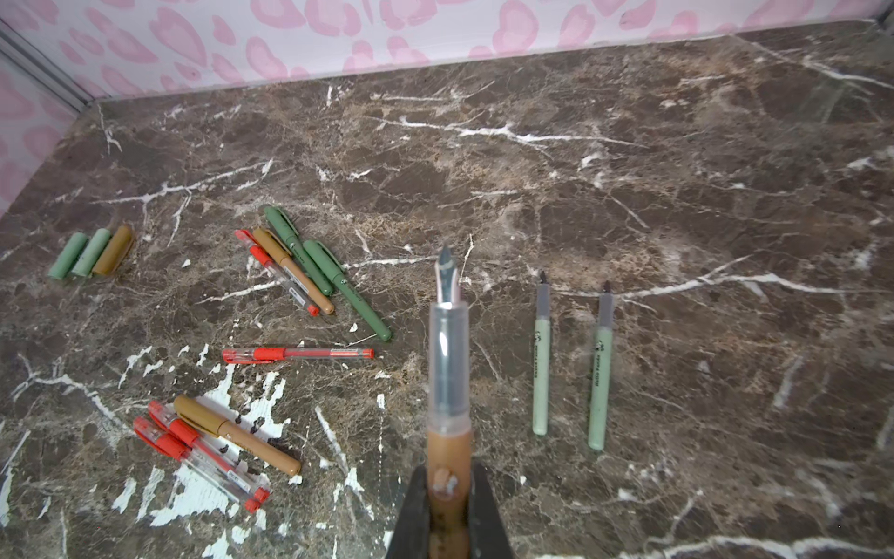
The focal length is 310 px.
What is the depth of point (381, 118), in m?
0.404
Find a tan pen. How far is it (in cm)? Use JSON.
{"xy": [268, 241], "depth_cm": 33.8}
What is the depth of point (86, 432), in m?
0.299
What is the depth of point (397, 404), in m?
0.260
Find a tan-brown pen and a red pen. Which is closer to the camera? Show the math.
Tan-brown pen: at (448, 464), depth ≈ 7.8 cm
Red pen: at (243, 356), depth ≈ 29.4 cm
Comparison: 7.8 < 29.4
Closer: tan-brown pen
